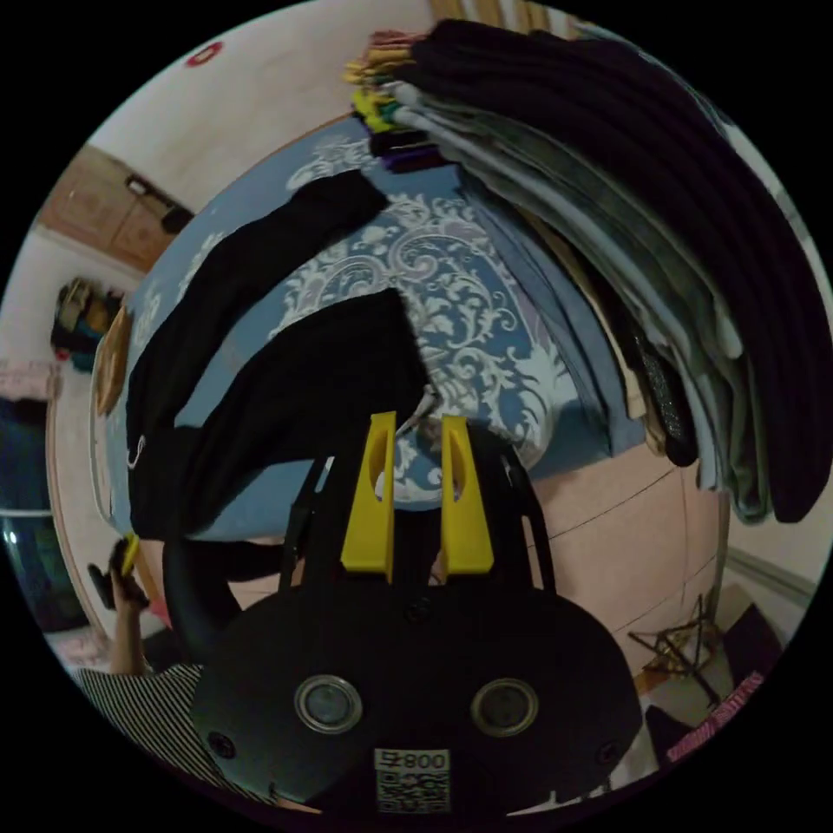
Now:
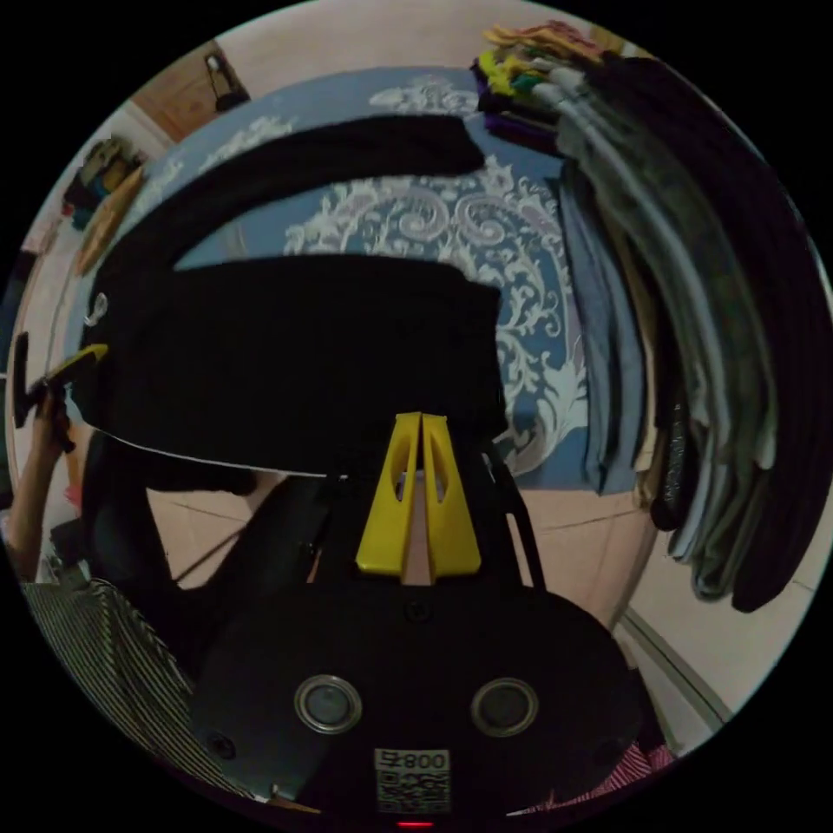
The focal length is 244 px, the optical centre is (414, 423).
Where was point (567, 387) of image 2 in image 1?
[543, 369]
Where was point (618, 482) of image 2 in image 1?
[623, 437]
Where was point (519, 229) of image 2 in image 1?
[447, 250]
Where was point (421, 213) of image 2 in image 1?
[363, 277]
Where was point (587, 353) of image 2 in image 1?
[549, 330]
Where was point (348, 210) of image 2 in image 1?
[308, 299]
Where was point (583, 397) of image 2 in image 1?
[564, 372]
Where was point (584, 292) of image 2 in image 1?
[521, 277]
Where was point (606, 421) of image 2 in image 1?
[589, 384]
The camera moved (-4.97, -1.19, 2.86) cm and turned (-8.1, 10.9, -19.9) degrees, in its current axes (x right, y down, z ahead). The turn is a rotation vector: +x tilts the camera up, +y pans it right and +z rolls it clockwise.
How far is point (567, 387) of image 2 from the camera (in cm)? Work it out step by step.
Match in image 1: (543, 369)
Lens distortion: too large to triangulate
Depth ≈ 22.7 cm
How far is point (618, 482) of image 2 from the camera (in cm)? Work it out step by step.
Match in image 1: (623, 437)
Lens distortion: too large to triangulate
Depth ≈ 18.0 cm
